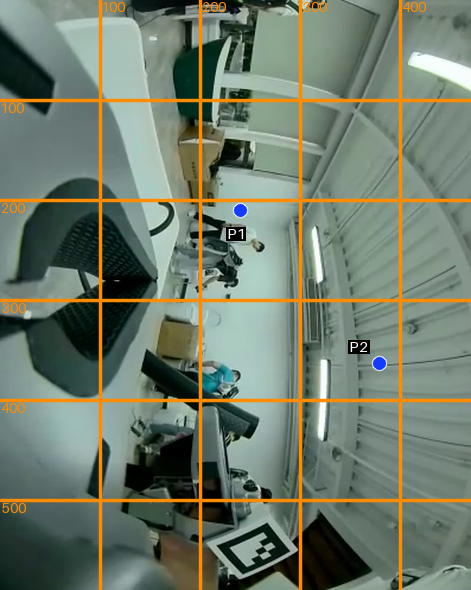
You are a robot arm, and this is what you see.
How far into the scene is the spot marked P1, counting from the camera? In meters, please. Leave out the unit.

4.12

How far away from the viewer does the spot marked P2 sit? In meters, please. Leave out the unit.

1.66

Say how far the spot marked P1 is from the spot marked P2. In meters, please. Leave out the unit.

4.10

